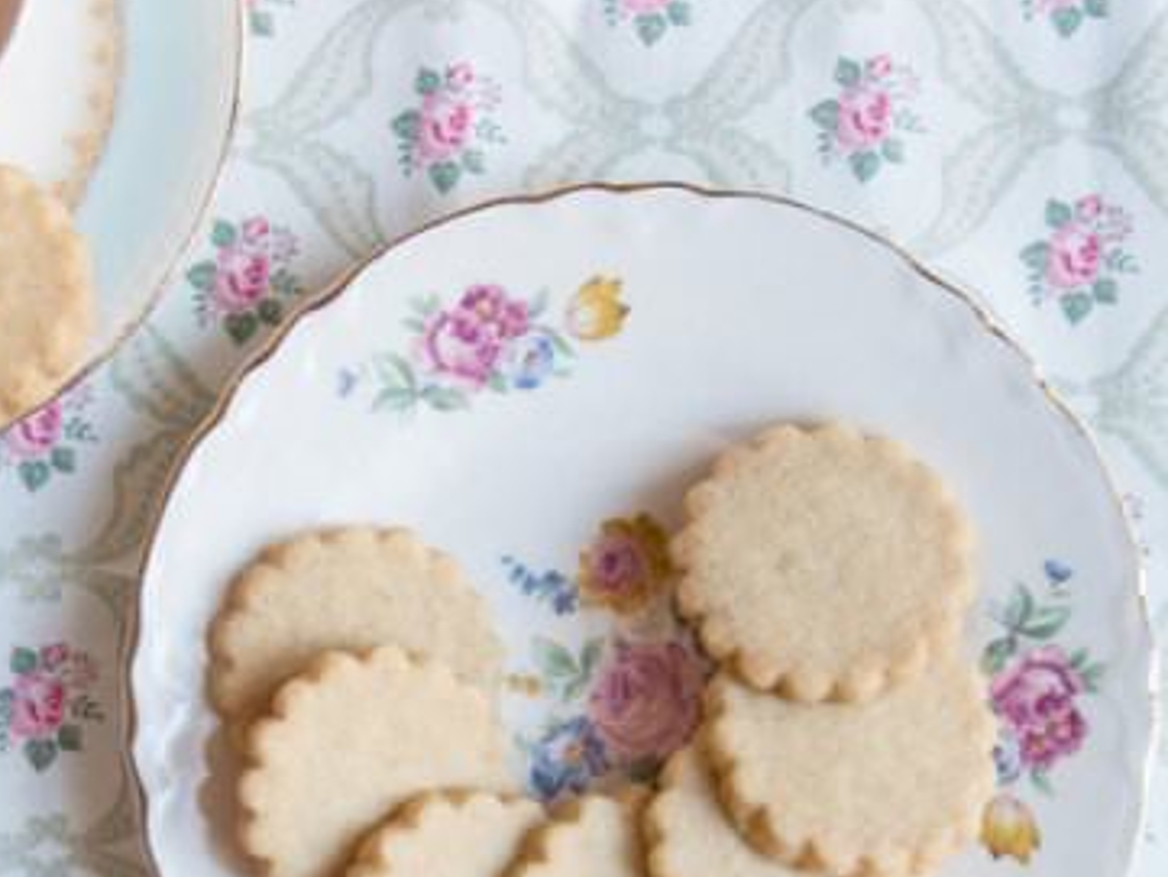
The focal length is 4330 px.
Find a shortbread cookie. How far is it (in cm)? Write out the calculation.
Position in the image: (823, 564)
Edge pixels: (674, 542), (972, 584)
Size in pixels = sqrt((972 - 674)^2 + (584 - 542)^2) = 301 px
Actual size: about 5.1 cm
Distance = focal length * actual size / size in pixels = 4330 * 5.1 / 301 = 73.4 cm
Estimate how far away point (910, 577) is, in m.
0.740
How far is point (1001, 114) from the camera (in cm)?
77.7
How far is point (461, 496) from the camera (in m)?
0.753
